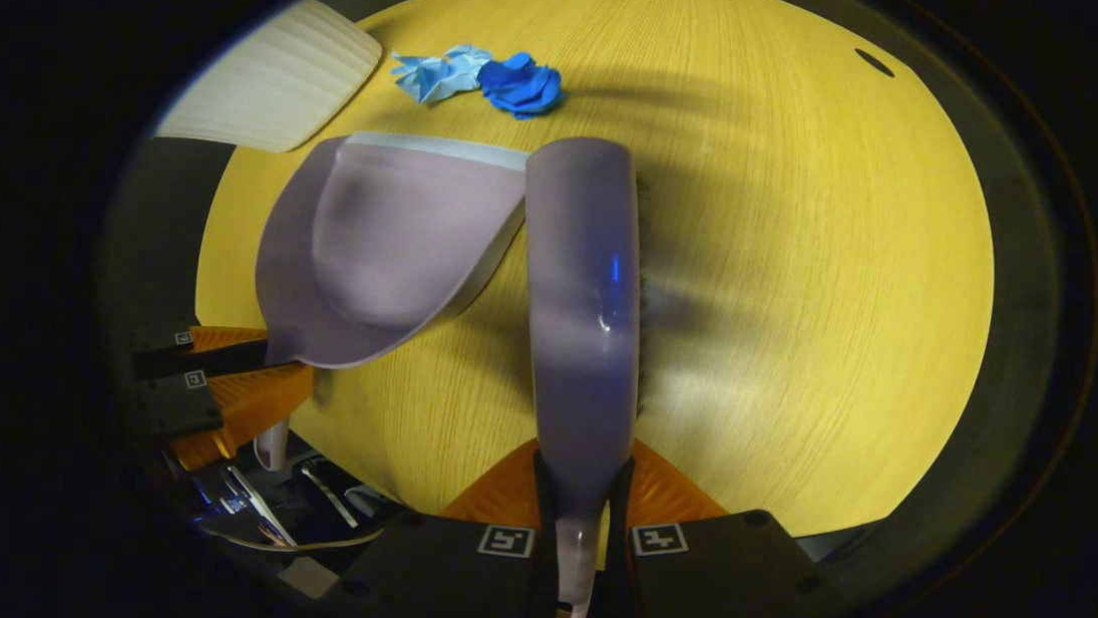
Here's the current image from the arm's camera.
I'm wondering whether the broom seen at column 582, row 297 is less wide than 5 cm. Yep.
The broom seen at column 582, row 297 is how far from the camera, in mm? 97 mm.
